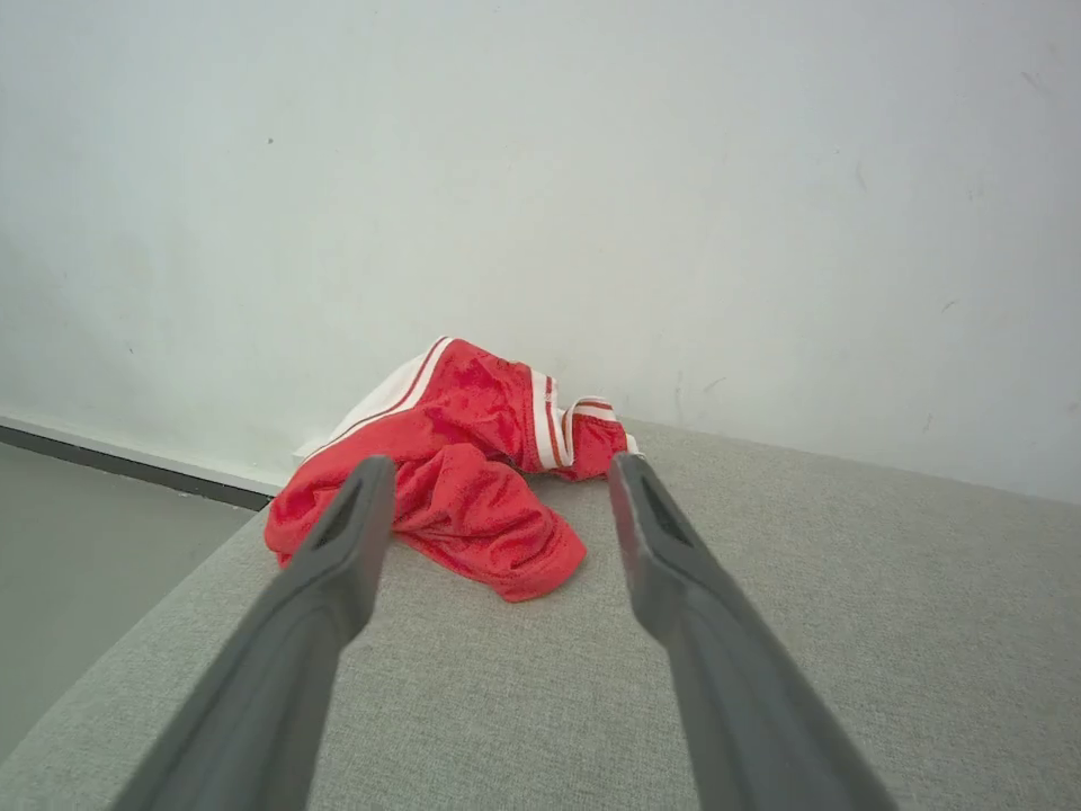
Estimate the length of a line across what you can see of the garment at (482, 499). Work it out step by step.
Real size: about 18.3 cm
Edges: (334, 431), (586, 548)
Apparent size = sqrt((586 - 334)^2 + (548 - 431)^2) = 278 px
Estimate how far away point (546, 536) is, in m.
0.315
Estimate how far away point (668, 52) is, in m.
0.520
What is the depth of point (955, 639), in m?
0.284
